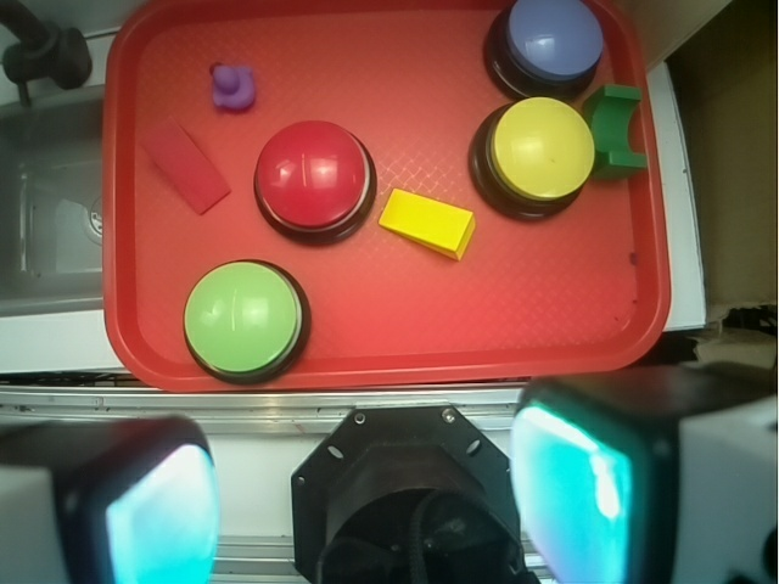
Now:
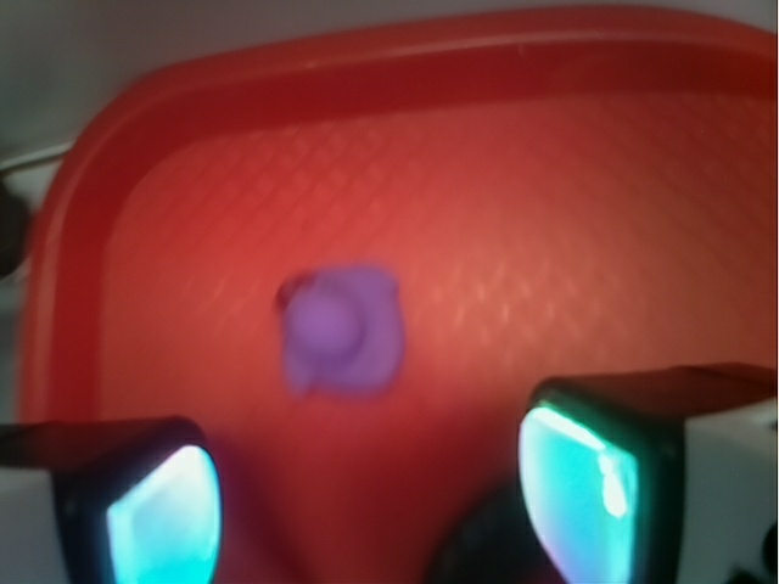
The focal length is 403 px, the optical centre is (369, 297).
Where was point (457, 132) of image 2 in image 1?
[280, 26]
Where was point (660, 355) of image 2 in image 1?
[343, 102]
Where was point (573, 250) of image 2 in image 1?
[317, 68]
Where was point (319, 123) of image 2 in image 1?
[228, 20]
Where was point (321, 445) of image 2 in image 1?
[225, 132]
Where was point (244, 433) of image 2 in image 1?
[196, 130]
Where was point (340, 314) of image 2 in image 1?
[230, 76]
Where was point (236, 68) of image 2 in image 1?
out of view
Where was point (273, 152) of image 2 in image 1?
[209, 31]
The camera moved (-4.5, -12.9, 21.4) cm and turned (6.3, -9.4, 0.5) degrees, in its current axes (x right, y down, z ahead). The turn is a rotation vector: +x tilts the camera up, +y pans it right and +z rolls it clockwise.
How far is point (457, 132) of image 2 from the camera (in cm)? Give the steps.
Same point in image 1: (280, 26)
Lens distortion: too large to triangulate
Estimated depth ≈ 11.8 cm
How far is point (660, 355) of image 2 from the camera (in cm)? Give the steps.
Same point in image 1: (343, 102)
Lens distortion: too large to triangulate
Estimated depth ≈ 9.9 cm
